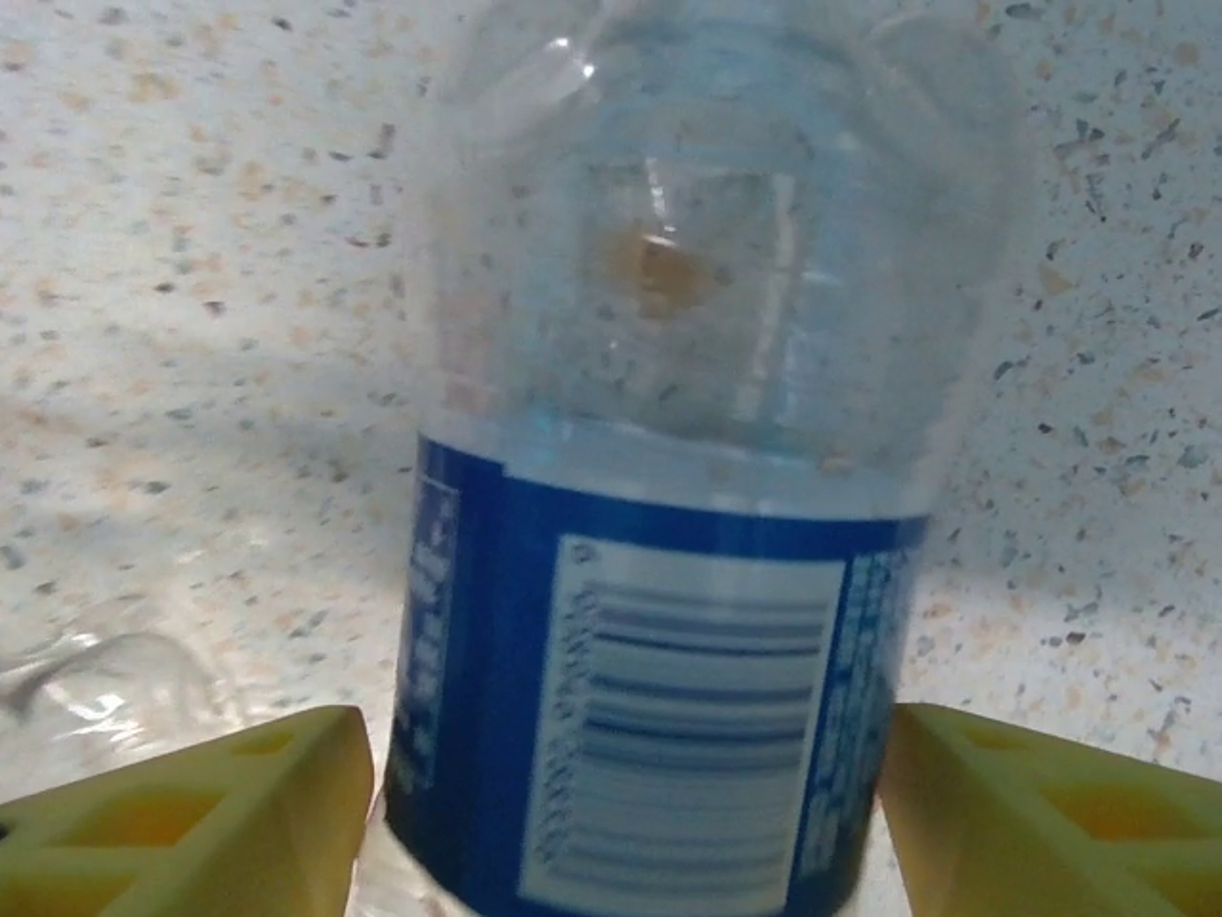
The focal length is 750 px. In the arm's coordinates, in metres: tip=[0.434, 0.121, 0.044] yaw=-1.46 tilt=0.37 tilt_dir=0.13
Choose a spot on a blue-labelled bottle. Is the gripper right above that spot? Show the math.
Blue-labelled bottle: at (722, 218)
Going straight down, the gripper lands at: (625, 744)
Offset right in the picture ≈ 0.015 m
Offset up in the picture ≈ 0.070 m
Picture right, in the arm's axes = (cos(yaw), sin(yaw)) = (cos(-1.46), sin(-1.46)) = (0.111, -0.994)
Picture up, in the arm's axes = (-sin(yaw), cos(yaw)) = (0.994, 0.111)
Move = offset right × picture right + offset up × picture up = 0.015 × (0.111, -0.994) + 0.070 × (0.994, 0.111) = (0.071, -0.007) m
Target = tip + move = (0.434, 0.121) + (0.071, -0.007) = (0.505, 0.114) m
Length of the move = √(0.071² + (-0.007)²) = 0.071 m
Lined up (within 0.02 m)? 0.071 ≥ 0.02, so no
